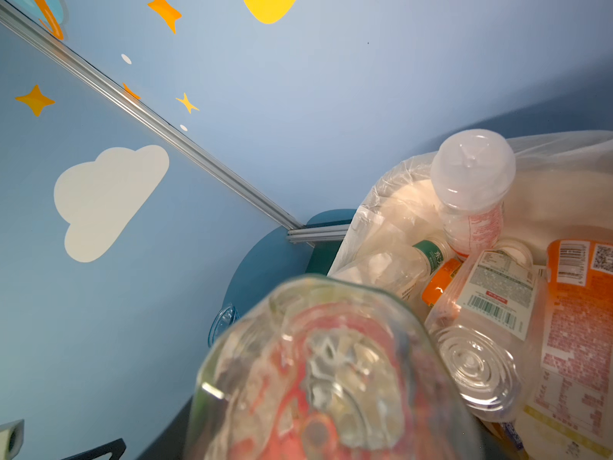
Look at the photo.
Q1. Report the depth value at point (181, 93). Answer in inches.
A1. 21 inches

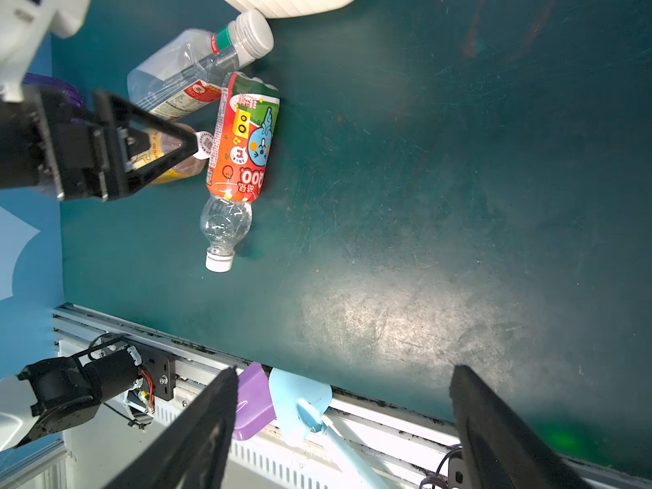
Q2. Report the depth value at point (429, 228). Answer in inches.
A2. 10 inches

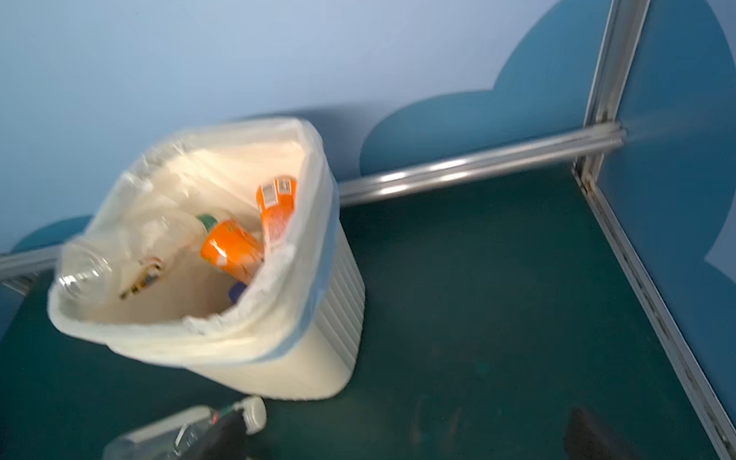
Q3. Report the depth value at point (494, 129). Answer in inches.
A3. 24 inches

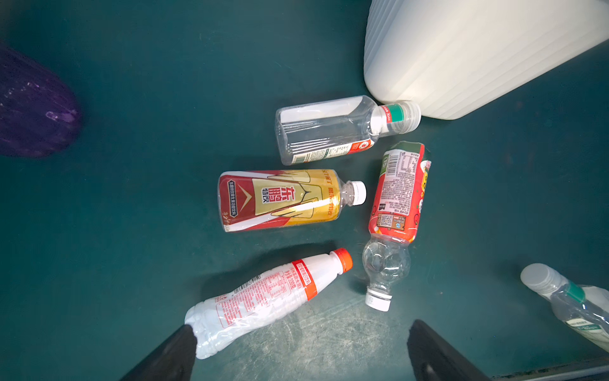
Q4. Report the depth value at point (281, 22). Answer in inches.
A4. 13 inches

